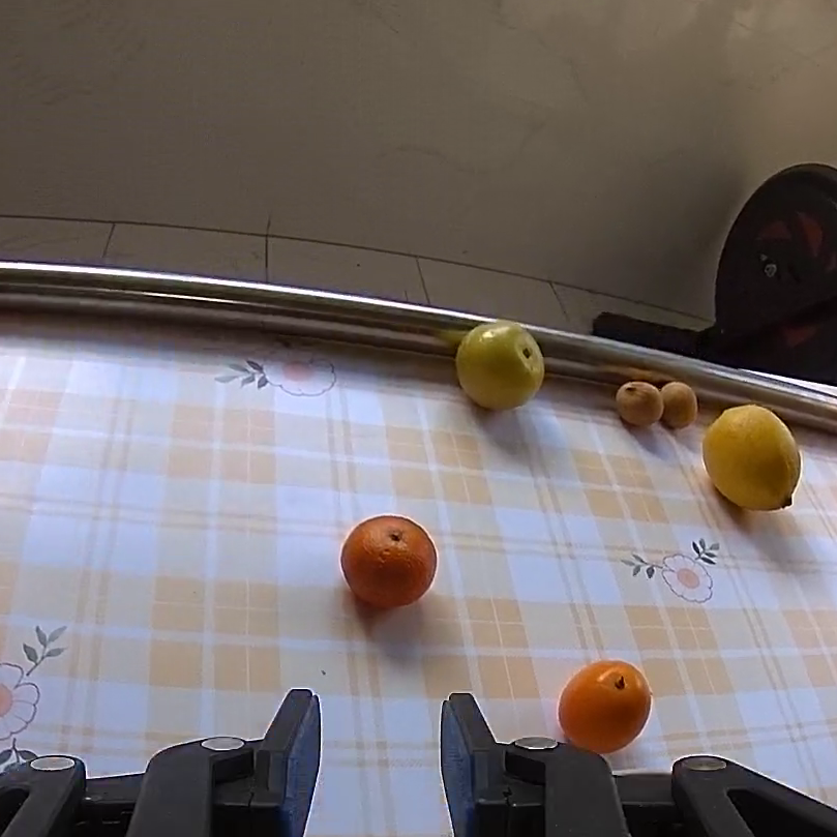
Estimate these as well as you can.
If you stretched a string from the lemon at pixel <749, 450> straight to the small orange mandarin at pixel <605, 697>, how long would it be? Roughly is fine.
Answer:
Close to 0.20 m.
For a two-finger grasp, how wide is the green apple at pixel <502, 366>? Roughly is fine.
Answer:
Somewhere near 0.05 m.
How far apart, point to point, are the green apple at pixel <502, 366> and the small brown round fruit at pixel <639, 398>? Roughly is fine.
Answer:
0.10 m
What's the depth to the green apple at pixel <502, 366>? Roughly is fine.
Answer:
0.39 m or so.
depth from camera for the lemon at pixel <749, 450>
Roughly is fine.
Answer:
That's 0.39 m.
